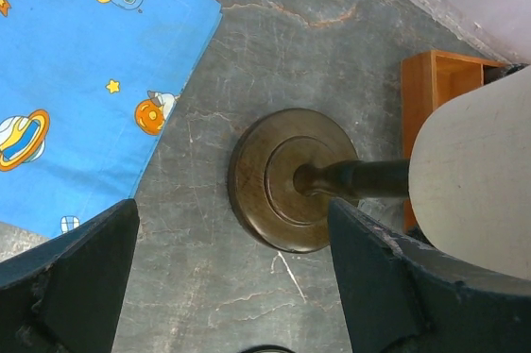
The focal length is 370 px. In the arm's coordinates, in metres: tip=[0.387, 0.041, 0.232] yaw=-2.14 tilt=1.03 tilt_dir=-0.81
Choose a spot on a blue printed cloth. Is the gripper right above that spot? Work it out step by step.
Blue printed cloth: pixel (89, 29)
Where the gripper would land: (149, 199)
Gap right in the image ≈ -0.058 m
Gap up in the image ≈ 0.149 m
Image right, in the arm's axes = (cos(yaw), sin(yaw)) = (cos(-2.14), sin(-2.14)) = (-0.539, -0.842)
Image up, in the arm's axes = (-sin(yaw), cos(yaw)) = (0.842, -0.539)
Move = gap right · image right + gap up · image up = -0.058 · (-0.539, -0.842) + 0.149 · (0.842, -0.539) = (0.157, -0.031) m
Goal = tip + move = (0.387, 0.041) + (0.157, -0.031) = (0.544, 0.010) m
Distance to move = √(0.157² + (-0.031)²) = 0.160 m
Lined up (within 0.02 m)? 0.160 ≥ 0.02, so no
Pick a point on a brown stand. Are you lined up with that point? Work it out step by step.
Brown stand: pixel (294, 161)
Where the gripper would land: (149, 199)
Gap right in the image ≈ 0.142 m
Gap up in the image ≈ 0.036 m
Image right, in the arm's axes = (cos(yaw), sin(yaw)) = (cos(-2.14), sin(-2.14)) = (-0.539, -0.842)
Image up, in the arm's axes = (-sin(yaw), cos(yaw)) = (0.842, -0.539)
Move = gap right · image right + gap up · image up = 0.142 · (-0.539, -0.842) + 0.036 · (0.842, -0.539) = (-0.046, -0.139) m
Goal = tip + move = (0.387, 0.041) + (-0.046, -0.139) = (0.341, -0.098) m
Distance to move = √((-0.046)² + (-0.139)²) = 0.146 m
Lined up (within 0.02 m)? 0.146 ≥ 0.02, so no
